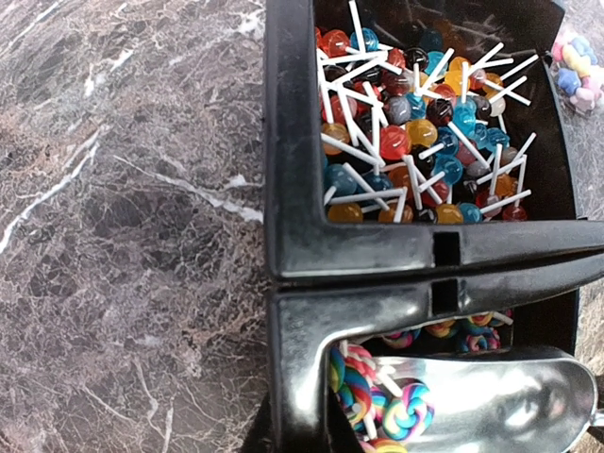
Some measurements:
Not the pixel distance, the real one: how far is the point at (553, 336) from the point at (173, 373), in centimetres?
Around 20.9 centimetres
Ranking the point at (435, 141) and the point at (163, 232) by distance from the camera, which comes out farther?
The point at (163, 232)
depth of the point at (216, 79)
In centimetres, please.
Around 17.9 centimetres
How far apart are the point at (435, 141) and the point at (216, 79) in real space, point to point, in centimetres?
Around 13.0 centimetres
